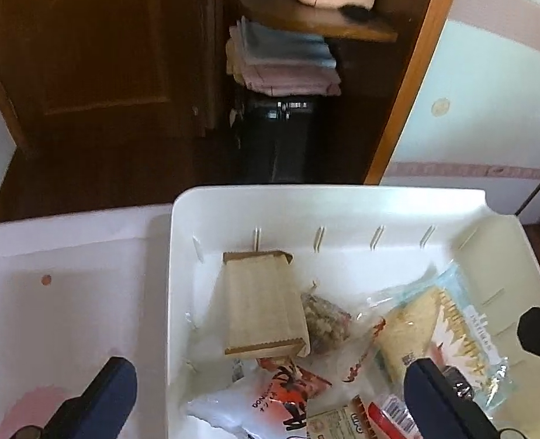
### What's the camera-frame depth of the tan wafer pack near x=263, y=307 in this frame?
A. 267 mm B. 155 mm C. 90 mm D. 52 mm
A

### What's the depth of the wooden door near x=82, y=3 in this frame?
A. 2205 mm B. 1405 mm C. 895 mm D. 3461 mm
C

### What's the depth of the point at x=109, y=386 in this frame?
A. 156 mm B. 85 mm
B

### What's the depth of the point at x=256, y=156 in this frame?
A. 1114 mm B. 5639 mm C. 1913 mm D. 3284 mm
A

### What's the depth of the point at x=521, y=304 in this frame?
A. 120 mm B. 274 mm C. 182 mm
B

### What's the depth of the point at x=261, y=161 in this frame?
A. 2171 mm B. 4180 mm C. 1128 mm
C

